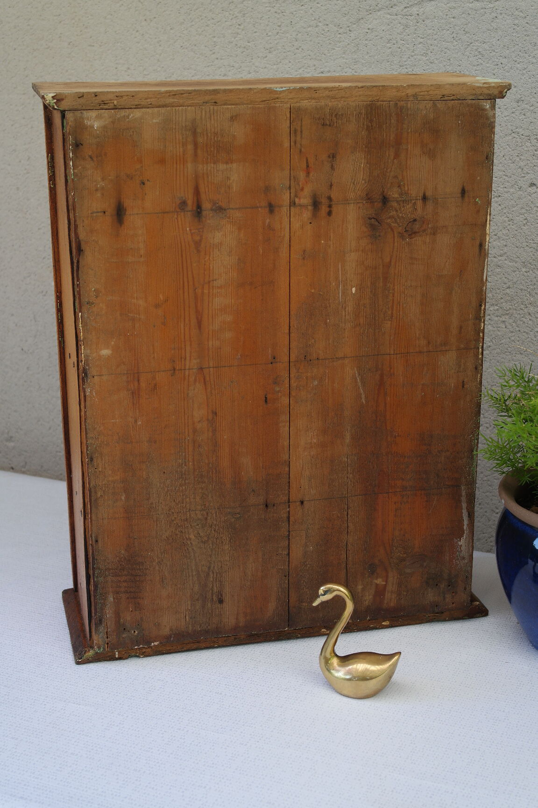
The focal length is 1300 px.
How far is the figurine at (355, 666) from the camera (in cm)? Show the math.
Edges: (312, 603), (383, 688)
Actual size ≈ 10.8 cm
Size in the image = √((383 - 312)² + (688 - 603)²) = 111 px
Depth = focal length · actual size / size in the image = 1300 · 10.8 / 111 = 126.5 cm
